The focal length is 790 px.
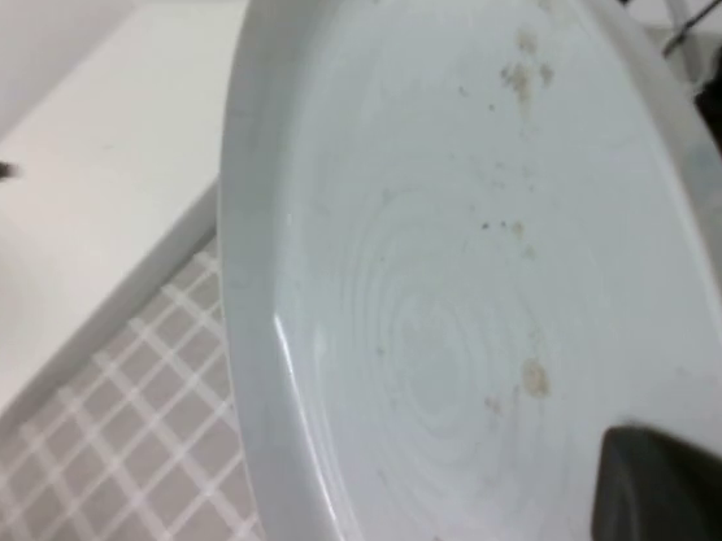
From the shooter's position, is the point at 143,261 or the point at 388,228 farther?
the point at 143,261

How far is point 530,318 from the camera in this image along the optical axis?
0.14m

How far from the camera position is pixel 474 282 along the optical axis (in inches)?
6.39

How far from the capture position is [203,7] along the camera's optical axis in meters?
0.97

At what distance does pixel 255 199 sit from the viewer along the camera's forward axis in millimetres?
239

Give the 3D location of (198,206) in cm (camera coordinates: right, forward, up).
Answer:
(-14.6, 70.9, 5.7)

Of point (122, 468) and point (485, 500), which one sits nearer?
point (485, 500)

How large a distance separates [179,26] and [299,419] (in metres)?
0.82

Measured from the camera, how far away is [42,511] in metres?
0.56

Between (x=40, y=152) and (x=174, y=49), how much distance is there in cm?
19.7

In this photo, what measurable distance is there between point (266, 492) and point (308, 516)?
1.5 cm

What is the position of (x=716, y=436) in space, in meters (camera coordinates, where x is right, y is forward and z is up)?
(0.045, 0.100, -0.021)

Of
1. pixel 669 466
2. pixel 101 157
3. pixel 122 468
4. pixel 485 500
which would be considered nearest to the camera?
pixel 669 466

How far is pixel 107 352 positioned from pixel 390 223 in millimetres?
510

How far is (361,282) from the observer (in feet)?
0.69

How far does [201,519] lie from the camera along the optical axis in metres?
0.49

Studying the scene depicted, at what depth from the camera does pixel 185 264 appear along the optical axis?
2.272ft

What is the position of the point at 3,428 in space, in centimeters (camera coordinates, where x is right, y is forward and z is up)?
(-29.0, 65.0, -12.9)

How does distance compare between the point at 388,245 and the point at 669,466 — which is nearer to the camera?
the point at 669,466

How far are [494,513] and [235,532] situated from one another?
32.9 centimetres

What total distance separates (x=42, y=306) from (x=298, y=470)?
0.55 m

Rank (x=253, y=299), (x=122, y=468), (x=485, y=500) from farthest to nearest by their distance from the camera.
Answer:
(x=122, y=468)
(x=253, y=299)
(x=485, y=500)

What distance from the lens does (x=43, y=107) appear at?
3.349 feet
